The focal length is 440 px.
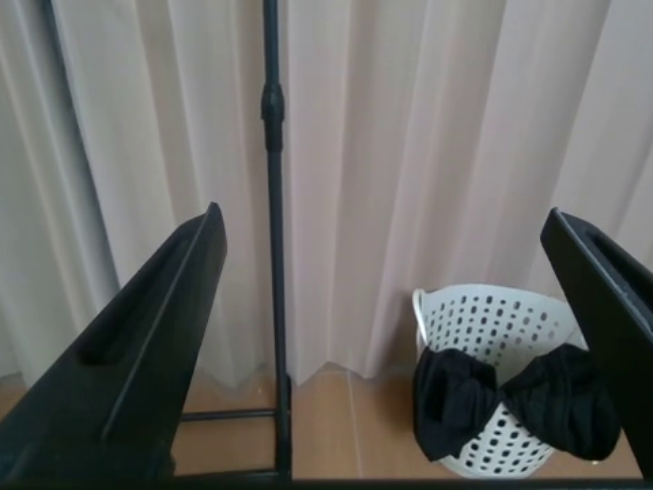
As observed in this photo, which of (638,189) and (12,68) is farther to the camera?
(638,189)

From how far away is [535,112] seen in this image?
2.792 ft

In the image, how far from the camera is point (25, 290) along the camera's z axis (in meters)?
1.002

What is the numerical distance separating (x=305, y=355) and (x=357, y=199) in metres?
0.453

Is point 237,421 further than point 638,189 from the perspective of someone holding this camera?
Yes

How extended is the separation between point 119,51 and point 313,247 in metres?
0.523

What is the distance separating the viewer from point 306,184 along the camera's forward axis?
89.7 centimetres

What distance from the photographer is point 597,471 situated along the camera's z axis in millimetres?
1046

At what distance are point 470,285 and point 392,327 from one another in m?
0.230

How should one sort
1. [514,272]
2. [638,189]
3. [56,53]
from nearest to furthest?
1. [56,53]
2. [638,189]
3. [514,272]

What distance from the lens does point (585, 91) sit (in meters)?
0.818

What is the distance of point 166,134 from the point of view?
33.94 inches

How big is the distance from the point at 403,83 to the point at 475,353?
769mm

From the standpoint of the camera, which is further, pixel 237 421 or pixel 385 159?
pixel 237 421

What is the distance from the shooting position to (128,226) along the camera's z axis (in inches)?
36.24

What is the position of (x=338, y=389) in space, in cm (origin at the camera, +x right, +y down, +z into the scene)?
(3.3, 39.6, 121.7)

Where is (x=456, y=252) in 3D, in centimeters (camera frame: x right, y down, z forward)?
(30.5, 1.7, 103.0)

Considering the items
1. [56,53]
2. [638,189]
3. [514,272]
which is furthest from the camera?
[514,272]

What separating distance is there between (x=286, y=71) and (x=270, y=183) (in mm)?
217

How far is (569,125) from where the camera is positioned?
0.858 metres

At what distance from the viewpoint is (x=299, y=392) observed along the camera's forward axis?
120.7cm

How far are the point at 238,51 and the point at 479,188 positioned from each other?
550 mm

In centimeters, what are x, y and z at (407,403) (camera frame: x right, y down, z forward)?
(21.9, 42.8, 119.0)
